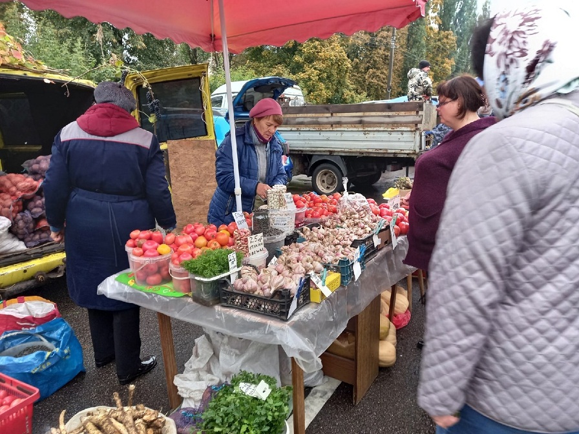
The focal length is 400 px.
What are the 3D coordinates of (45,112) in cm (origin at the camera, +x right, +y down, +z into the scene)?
(-324, -139, 525)

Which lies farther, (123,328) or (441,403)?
(123,328)

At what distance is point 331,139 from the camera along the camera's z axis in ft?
27.0

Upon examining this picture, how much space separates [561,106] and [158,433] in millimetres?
2154

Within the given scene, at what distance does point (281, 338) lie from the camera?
182cm

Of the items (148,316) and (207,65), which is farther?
(207,65)

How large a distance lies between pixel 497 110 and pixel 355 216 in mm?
1927

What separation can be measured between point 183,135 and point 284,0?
10.3 ft

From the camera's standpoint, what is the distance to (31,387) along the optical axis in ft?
7.19

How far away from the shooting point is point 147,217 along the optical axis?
279cm

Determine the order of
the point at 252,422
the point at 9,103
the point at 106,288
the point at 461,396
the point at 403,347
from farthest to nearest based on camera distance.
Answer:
the point at 9,103 → the point at 403,347 → the point at 106,288 → the point at 252,422 → the point at 461,396

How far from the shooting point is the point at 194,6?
336 centimetres

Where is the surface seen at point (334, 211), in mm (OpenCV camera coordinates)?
(379, -46, 3346)

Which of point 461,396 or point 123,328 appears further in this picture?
point 123,328

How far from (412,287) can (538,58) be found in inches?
158

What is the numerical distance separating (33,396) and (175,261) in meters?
1.03

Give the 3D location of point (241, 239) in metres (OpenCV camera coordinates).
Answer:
(-0.30, 0.14, 2.45)

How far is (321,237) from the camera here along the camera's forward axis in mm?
2617

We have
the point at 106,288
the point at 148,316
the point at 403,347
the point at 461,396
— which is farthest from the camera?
the point at 148,316

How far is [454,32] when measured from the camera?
3731 cm

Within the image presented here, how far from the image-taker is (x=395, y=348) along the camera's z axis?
10.7ft

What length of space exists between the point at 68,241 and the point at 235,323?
1534 millimetres

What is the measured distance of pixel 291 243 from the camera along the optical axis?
8.86 feet
